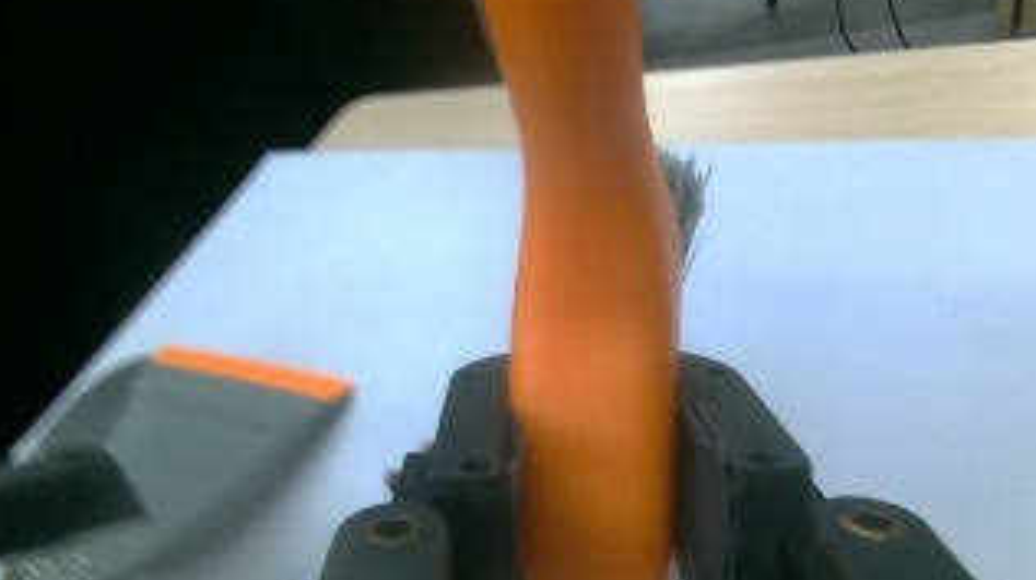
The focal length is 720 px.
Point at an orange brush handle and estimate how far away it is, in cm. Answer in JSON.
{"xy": [595, 342], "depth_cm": 8.4}
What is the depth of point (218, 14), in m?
1.015
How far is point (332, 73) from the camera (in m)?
1.174
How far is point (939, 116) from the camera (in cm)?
35.4
